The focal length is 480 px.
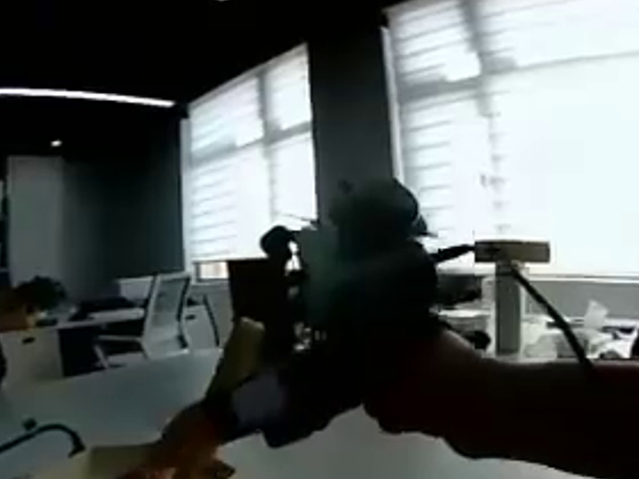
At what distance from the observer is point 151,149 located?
461.7cm

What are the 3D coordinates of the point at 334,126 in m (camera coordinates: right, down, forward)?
(0.097, -0.746, 3.096)

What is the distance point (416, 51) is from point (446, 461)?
2682 mm

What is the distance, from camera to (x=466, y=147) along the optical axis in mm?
2500

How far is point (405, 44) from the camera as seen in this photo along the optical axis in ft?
9.051

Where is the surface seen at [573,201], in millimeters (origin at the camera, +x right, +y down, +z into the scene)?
(1221, -240, 2103)

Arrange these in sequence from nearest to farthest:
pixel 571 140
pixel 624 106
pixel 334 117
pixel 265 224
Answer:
pixel 624 106 < pixel 571 140 < pixel 334 117 < pixel 265 224

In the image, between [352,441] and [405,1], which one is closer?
[352,441]

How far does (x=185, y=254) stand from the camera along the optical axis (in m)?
4.248

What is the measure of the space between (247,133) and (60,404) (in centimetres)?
322.6

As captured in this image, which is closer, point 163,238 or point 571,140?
point 571,140

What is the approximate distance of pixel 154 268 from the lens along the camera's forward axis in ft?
14.976

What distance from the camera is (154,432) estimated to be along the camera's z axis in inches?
23.61

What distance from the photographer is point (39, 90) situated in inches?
120.57

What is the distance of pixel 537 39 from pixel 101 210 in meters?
4.438

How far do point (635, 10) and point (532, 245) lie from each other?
1.424m

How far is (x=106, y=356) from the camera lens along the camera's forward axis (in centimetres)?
233.1

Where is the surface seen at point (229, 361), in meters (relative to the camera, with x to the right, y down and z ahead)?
(-0.052, 0.070, 0.268)

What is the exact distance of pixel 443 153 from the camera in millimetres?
2599

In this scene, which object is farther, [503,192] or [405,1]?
[405,1]

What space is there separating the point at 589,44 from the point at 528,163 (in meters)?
0.739

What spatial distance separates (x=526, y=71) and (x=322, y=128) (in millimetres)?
1385

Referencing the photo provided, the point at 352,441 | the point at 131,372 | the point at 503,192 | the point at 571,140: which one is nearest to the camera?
the point at 352,441
